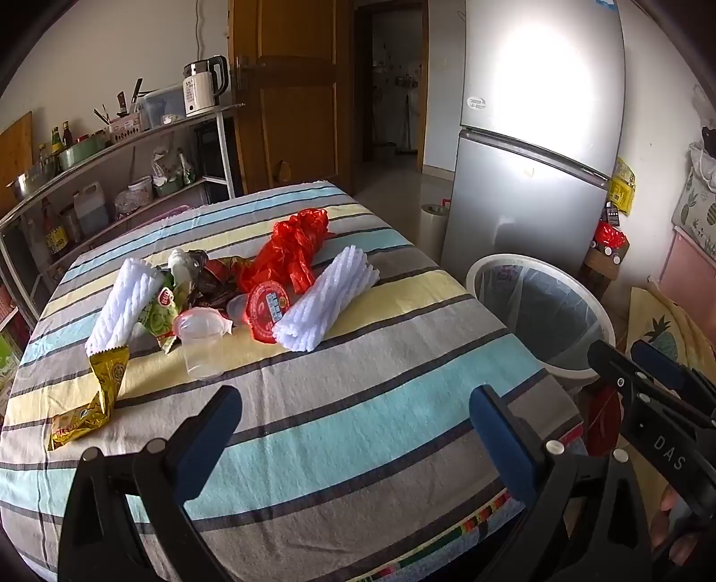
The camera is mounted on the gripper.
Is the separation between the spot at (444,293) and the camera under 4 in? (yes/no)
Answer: no
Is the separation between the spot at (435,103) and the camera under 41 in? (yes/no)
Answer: no
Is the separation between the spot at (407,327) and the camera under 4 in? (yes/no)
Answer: no
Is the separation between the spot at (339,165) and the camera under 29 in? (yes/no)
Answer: no
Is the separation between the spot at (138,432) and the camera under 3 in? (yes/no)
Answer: no
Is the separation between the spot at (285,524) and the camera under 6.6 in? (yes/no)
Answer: yes
